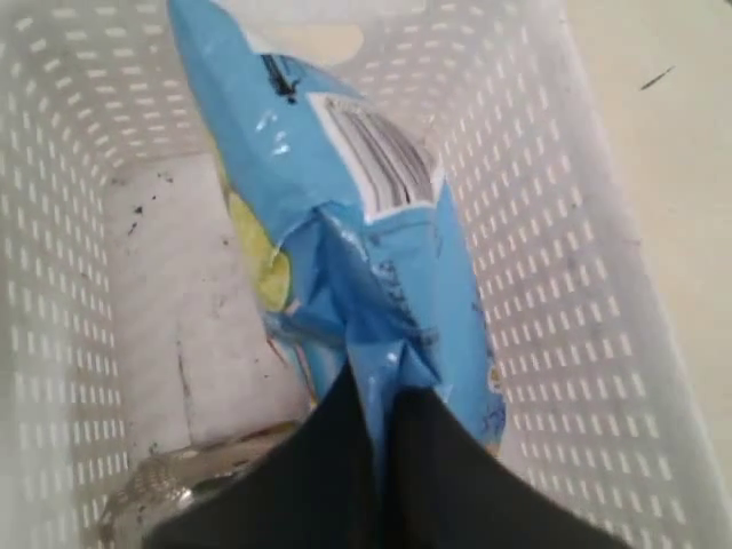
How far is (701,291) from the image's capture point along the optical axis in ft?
0.799

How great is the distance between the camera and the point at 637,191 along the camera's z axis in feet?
0.826

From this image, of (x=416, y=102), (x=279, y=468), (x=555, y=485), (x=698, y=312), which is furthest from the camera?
(x=698, y=312)

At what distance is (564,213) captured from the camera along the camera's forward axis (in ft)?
0.522

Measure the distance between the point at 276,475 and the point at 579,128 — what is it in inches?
4.67

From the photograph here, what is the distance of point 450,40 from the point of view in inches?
6.95

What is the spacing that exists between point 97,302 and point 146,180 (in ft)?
0.169

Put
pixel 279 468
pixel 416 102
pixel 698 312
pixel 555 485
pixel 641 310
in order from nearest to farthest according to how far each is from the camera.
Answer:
1. pixel 279 468
2. pixel 641 310
3. pixel 555 485
4. pixel 416 102
5. pixel 698 312

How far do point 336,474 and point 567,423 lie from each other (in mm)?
124

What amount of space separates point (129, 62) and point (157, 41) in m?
0.012

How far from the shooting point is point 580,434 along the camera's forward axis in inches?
6.62

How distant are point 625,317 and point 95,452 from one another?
0.145 m

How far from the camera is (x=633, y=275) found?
0.139 m

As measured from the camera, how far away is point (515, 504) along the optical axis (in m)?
0.064

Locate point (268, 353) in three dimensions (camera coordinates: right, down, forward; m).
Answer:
(-0.035, 0.036, 0.201)

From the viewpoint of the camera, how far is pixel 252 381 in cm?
19.8

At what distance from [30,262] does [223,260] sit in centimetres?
7.9

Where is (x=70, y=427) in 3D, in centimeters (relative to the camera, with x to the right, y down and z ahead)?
(-7.3, 4.3, 14.1)

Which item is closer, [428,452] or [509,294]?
[428,452]

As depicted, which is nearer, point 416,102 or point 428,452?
point 428,452

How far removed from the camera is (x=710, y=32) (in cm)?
28.4

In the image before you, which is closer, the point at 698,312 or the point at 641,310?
the point at 641,310

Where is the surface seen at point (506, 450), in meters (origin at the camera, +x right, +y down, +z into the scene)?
(0.051, 0.072, 0.206)
